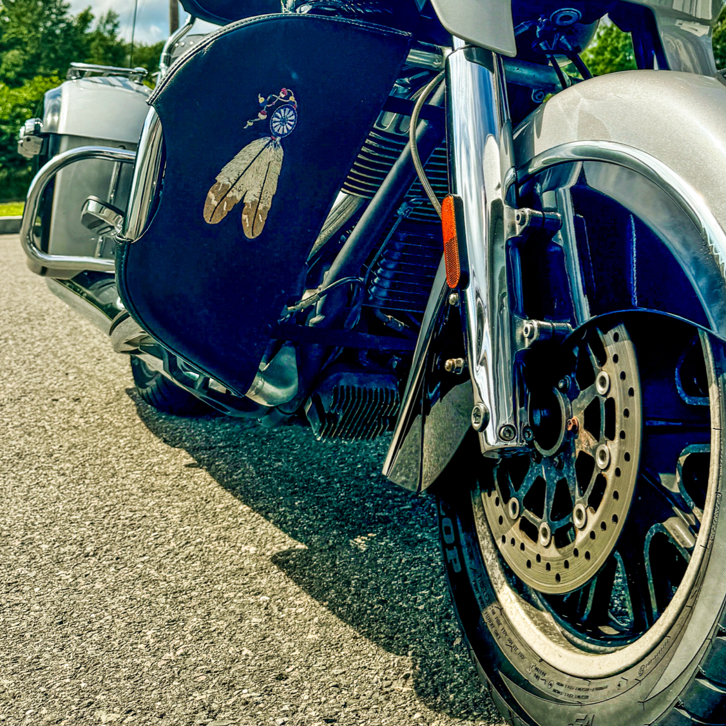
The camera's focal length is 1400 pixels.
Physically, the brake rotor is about 26 cm in length.
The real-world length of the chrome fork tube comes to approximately 39 cm.
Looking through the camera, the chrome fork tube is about 137 cm away.
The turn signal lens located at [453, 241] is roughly 2 cm across.
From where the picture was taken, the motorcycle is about 138 cm away.
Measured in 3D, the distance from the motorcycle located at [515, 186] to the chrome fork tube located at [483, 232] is 6 cm.
